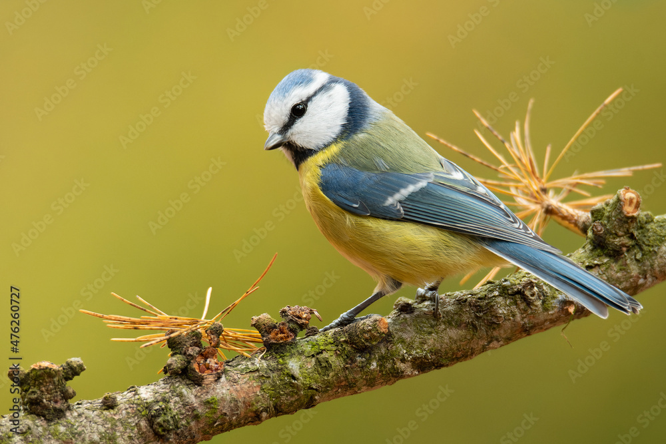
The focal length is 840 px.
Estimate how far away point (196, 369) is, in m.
0.180
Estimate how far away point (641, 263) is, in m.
0.217
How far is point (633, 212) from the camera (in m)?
0.211
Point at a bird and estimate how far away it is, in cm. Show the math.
Pixel: (405, 200)
Edge pixels: (264, 112), (637, 311)
Span in the image = √((637 − 264)² + (311 − 112)²) = 423 px
Actual span ≈ 11.2 cm
Distance from the camera = focal length × actual span ÷ span in the image = 840 × 11.2 ÷ 423 = 22.2 cm
